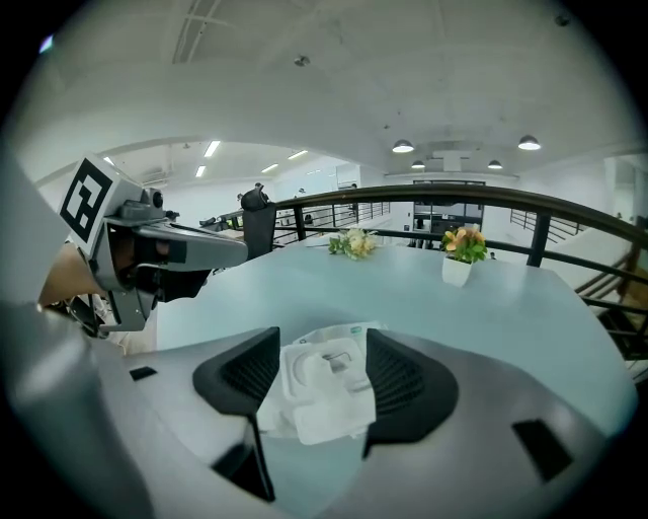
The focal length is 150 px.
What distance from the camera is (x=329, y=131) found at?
295.1 centimetres

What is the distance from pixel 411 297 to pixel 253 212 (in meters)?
1.28

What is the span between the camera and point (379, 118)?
311.1cm

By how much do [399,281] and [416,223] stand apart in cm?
714.7

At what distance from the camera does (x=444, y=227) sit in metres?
5.45

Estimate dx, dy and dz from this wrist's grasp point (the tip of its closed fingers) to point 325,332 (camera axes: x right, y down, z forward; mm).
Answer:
(7, 48, 84)

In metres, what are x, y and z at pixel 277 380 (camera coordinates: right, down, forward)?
(-0.050, 0.130, 0.131)

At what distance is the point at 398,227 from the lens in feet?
21.48

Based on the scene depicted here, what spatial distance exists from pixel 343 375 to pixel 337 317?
0.14 m

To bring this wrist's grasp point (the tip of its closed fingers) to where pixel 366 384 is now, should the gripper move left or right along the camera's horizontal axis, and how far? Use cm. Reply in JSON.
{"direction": "right", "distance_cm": 4.7}

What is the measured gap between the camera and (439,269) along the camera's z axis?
1.280 ft

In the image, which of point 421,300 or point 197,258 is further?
point 421,300

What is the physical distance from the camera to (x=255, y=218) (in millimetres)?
1176

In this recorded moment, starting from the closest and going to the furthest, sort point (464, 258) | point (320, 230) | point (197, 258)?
point (197, 258)
point (464, 258)
point (320, 230)

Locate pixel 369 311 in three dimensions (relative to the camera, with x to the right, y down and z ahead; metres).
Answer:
(0.083, 0.106, 0.277)

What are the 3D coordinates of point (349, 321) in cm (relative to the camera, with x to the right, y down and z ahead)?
(4.3, 11.7, 25.9)

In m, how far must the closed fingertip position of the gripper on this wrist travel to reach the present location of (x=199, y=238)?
0.12

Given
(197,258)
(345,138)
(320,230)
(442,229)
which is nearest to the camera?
(197,258)

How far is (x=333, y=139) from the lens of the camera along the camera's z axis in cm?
315.8

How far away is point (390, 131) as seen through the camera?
3669 mm

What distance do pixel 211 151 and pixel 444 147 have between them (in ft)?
24.20

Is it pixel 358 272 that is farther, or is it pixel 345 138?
pixel 345 138

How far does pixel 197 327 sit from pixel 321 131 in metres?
3.89

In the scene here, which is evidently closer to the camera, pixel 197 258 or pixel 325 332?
pixel 197 258

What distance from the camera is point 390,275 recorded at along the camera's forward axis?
0.40 m

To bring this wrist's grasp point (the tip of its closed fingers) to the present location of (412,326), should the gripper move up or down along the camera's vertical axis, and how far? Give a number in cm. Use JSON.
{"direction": "down", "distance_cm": 6.6}

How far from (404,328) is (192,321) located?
1.461ft
